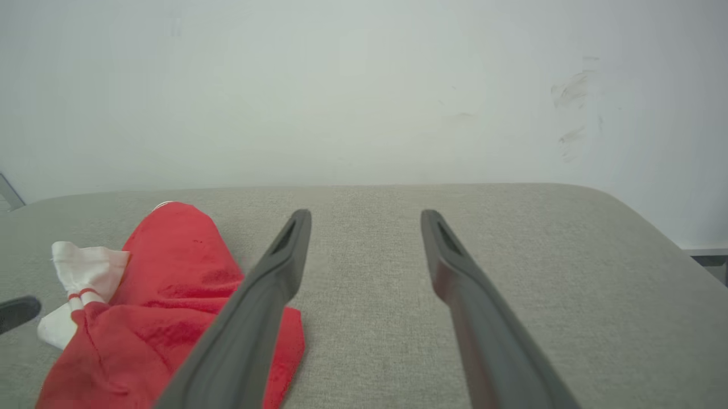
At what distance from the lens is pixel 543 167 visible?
1.869ft

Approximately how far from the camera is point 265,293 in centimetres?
7.3

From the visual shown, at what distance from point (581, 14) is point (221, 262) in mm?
638

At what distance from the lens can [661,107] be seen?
0.49 meters

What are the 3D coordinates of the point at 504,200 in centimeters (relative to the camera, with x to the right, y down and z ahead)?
(19.9, -0.3, 38.6)

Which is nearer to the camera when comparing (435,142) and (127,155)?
(435,142)

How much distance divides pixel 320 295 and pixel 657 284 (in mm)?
323

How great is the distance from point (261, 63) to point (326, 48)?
0.423ft

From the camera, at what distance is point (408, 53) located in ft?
1.60

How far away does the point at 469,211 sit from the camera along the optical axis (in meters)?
0.36

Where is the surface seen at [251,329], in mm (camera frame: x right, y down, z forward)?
(-26, 30, 64)

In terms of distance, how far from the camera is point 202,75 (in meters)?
0.54

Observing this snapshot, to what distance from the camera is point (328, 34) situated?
0.48 m

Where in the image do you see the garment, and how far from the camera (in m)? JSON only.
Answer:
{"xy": [160, 296], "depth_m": 0.205}

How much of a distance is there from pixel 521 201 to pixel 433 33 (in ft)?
1.05

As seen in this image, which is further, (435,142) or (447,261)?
(435,142)

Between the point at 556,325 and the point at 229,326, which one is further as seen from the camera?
the point at 556,325

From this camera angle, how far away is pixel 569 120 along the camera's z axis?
51.8cm
